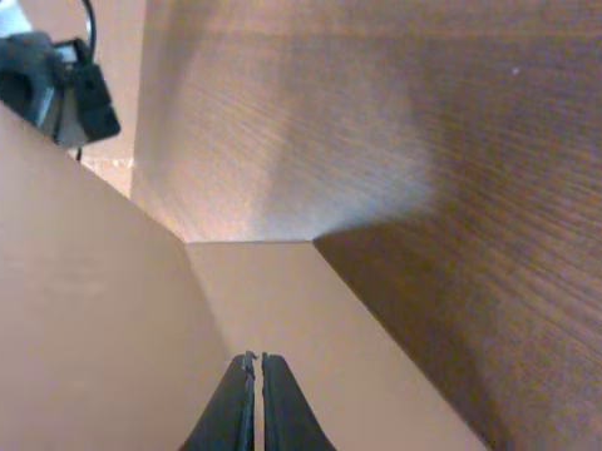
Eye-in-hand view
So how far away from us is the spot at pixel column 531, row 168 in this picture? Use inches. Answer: 7.0 in
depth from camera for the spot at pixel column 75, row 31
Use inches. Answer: 28.2 in
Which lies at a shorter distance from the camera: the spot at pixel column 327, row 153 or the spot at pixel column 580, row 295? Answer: the spot at pixel column 580, row 295
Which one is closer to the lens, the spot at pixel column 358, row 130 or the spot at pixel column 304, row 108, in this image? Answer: the spot at pixel column 358, row 130
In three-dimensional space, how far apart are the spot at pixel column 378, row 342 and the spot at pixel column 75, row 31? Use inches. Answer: 31.3 in
